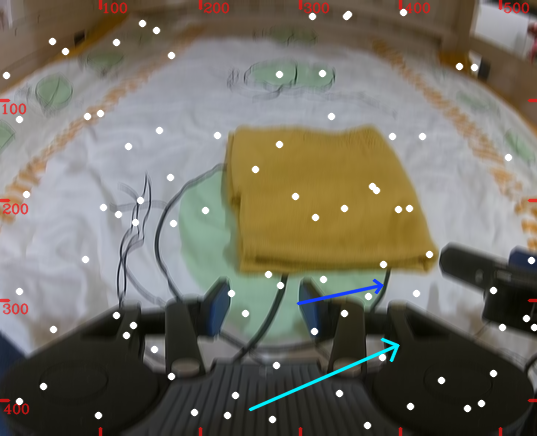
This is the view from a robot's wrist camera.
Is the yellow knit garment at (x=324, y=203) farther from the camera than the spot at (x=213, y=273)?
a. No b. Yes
b.

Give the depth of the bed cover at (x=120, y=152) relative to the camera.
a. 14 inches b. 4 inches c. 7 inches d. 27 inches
a.

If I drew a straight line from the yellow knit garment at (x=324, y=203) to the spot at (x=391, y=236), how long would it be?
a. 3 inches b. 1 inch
a.

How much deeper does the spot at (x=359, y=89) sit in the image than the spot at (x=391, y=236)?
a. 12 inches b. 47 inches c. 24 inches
a.

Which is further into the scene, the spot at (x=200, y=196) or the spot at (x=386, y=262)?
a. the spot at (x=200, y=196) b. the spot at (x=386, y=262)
a.

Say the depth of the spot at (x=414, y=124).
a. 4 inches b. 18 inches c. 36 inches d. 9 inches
b.

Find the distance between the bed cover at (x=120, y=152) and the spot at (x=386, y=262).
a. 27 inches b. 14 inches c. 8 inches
b.

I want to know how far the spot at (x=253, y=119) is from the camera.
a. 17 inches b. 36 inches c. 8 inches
a.

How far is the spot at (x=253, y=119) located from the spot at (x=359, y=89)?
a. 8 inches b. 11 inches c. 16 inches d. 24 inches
b.

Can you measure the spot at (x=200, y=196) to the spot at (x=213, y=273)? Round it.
4 inches

